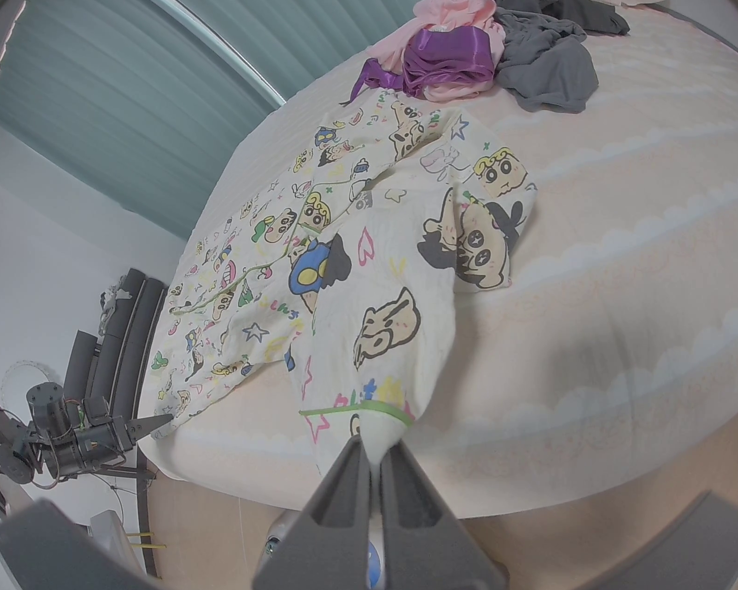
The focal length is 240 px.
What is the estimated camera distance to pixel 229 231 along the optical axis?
0.441 meters

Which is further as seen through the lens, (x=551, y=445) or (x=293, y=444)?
(x=293, y=444)

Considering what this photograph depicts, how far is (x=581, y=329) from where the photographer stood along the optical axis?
0.327 feet

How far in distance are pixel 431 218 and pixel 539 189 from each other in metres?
0.102

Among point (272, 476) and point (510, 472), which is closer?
point (510, 472)

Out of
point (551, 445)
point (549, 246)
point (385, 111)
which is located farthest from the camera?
point (385, 111)

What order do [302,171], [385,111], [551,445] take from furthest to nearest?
1. [302,171]
2. [385,111]
3. [551,445]

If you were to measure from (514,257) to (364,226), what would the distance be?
0.308ft

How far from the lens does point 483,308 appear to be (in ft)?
0.435

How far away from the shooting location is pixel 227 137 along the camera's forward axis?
136.0 cm

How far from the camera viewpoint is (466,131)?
0.568 feet

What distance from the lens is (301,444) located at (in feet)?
0.497

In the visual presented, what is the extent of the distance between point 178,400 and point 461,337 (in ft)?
1.245

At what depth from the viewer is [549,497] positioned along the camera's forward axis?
77mm

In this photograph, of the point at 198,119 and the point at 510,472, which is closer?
the point at 510,472

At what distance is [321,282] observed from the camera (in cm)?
15.9

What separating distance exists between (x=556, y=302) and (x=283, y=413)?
0.660 ft

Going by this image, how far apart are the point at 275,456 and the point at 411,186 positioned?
9.96 inches

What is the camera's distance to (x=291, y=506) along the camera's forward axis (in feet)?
0.487

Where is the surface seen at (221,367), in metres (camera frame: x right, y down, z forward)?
(-0.157, 0.075, 0.223)

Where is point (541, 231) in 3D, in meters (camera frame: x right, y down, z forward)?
(0.110, -0.042, 0.132)

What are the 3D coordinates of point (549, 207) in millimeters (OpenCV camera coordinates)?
(121, -61, 135)

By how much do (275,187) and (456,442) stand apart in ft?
1.452
